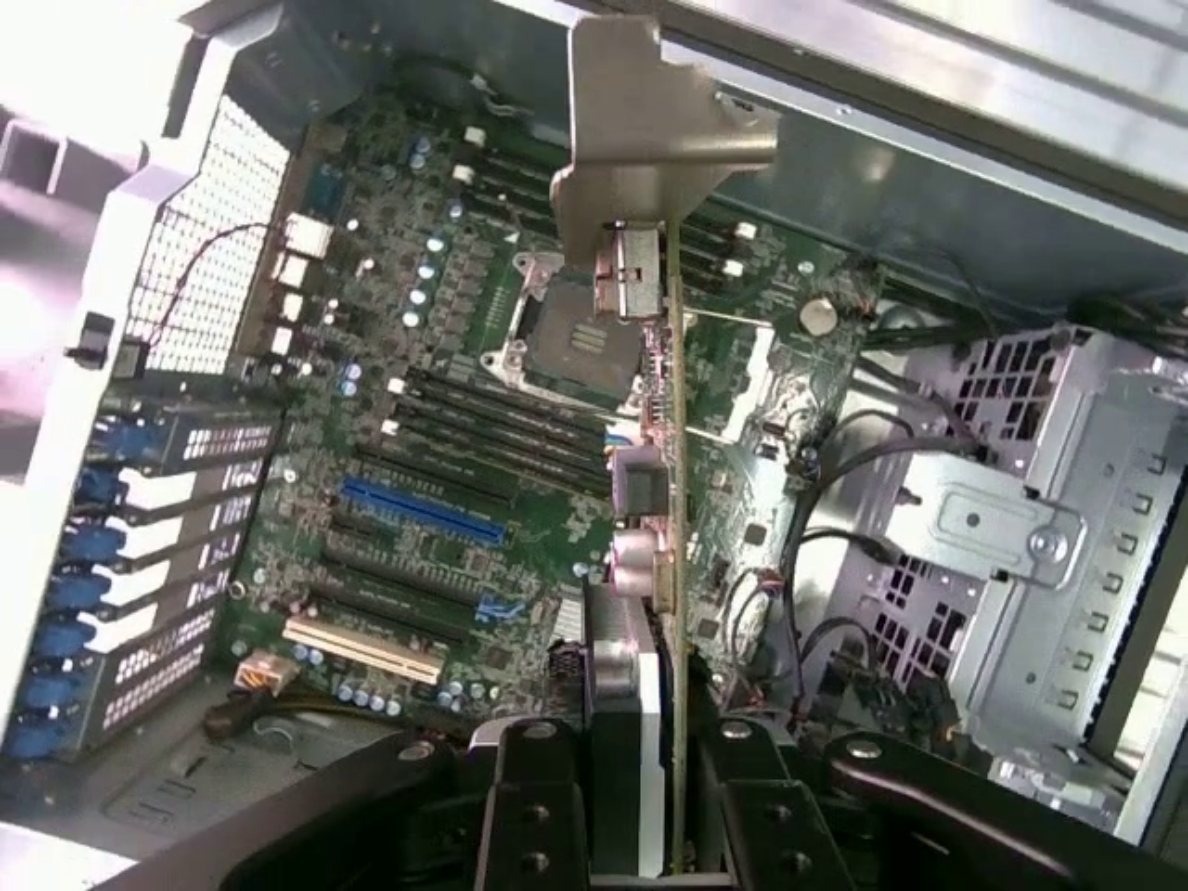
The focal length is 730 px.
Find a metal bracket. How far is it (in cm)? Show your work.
Location: (968, 518)
Edges: (901, 495), (1076, 553)
Apparent size = √((1076 − 901)² + (553 − 495)²) = 184 px
Actual size ≈ 8.4 cm
Distance from the camera = focal length × actual size ÷ apparent size = 730 × 8.4 ÷ 184 = 33.3 cm
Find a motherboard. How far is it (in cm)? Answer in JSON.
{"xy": [431, 528], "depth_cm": 39.8}
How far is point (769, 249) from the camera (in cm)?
39.2
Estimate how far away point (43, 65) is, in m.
0.396
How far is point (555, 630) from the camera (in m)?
0.398
